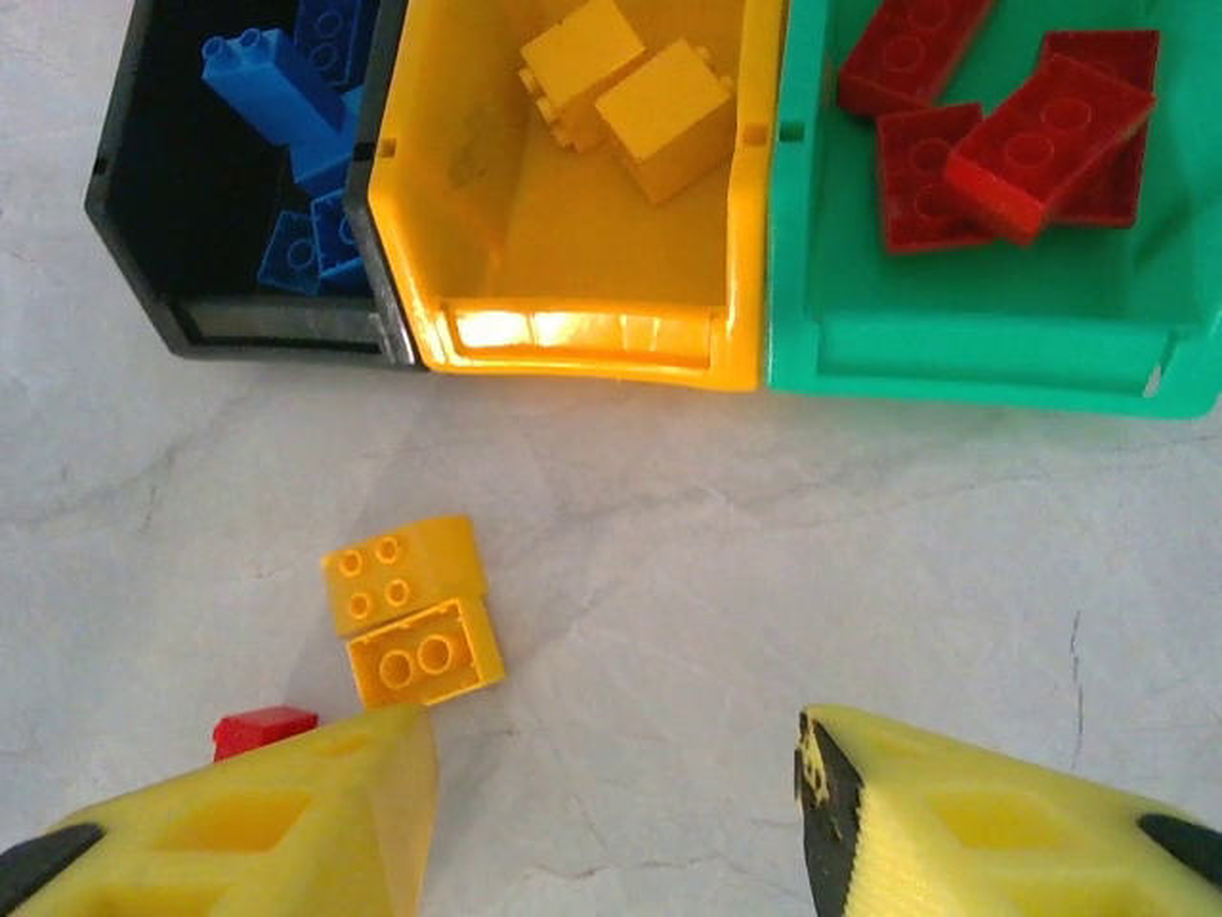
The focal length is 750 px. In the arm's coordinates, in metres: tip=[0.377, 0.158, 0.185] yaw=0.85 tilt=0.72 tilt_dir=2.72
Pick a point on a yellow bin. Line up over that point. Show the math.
Yellow bin: at (531, 258)
Going straight down, the gripper lands at: (740, 672)
Error right in the picture ≈ -0.072 m
Error up in the picture ≈ 0.159 m
Picture right, in the arm's axes = (cos(yaw), sin(yaw)) = (cos(0.85), sin(0.85)) = (0.660, 0.751)
Picture up, in the arm's axes = (-sin(yaw), cos(yaw)) = (-0.751, 0.660)
Move = error right × picture right + error up × picture up = -0.072 × (0.660, 0.751) + 0.159 × (-0.751, 0.660) = (-0.167, 0.051) m
Goal = tip + move = (0.377, 0.158) + (-0.167, 0.051) = (0.210, 0.209) m
Distance to move = √((-0.167)² + 0.051²) = 0.175 m
Already lined up (within 0.02 m)? 0.175 ≥ 0.02, so no
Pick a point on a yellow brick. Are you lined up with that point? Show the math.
Yellow brick: at (669, 119)
Going straight down, the gripper lands at: (740, 672)
Error right in the picture ≈ -0.010 m
Error up in the picture ≈ 0.186 m
Picture right, in the arm's axes = (cos(yaw), sin(yaw)) = (cos(0.85), sin(0.85)) = (0.660, 0.751)
Picture up, in the arm's axes = (-sin(yaw), cos(yaw)) = (-0.751, 0.660)
Move = error right × picture right + error up × picture up = -0.010 × (0.660, 0.751) + 0.186 × (-0.751, 0.660) = (-0.146, 0.115) m
Goal = tip + move = (0.377, 0.158) + (-0.146, 0.115) = (0.231, 0.273) m
Distance to move = √((-0.146)² + 0.115²) = 0.186 m
Lined up (within 0.02 m)? 0.186 ≥ 0.02, so no
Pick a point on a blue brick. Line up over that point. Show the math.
Blue brick: at (256, 71)
Going straight down, the gripper lands at: (740, 672)
Error right in the picture ≈ -0.151 m
Error up in the picture ≈ 0.210 m
Picture right, in the arm's axes = (cos(yaw), sin(yaw)) = (cos(0.85), sin(0.85)) = (0.660, 0.751)
Picture up, in the arm's axes = (-sin(yaw), cos(yaw)) = (-0.751, 0.660)
Move = error right × picture right + error up × picture up = -0.151 × (0.660, 0.751) + 0.210 × (-0.751, 0.660) = (-0.257, 0.025) m
Goal = tip + move = (0.377, 0.158) + (-0.257, 0.025) = (0.120, 0.183) m
Distance to move = √((-0.257)² + 0.025²) = 0.258 m
Already lined up (within 0.02 m)? 0.258 ≥ 0.02, so no
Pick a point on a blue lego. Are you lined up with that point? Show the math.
Blue lego: at (291, 258)
Going straight down, the gripper lands at: (740, 672)
Error right in the picture ≈ -0.171 m
Error up in the picture ≈ 0.166 m
Picture right, in the arm's axes = (cos(yaw), sin(yaw)) = (cos(0.85), sin(0.85)) = (0.660, 0.751)
Picture up, in the arm's axes = (-sin(yaw), cos(yaw)) = (-0.751, 0.660)
Move = error right × picture right + error up × picture up = -0.171 × (0.660, 0.751) + 0.166 × (-0.751, 0.660) = (-0.238, -0.019) m
Goal = tip + move = (0.377, 0.158) + (-0.238, -0.019) = (0.139, 0.139) m
Distance to move = √((-0.238)² + (-0.019)²) = 0.239 m
Lined up (within 0.02 m)? 0.239 ≥ 0.02, so no
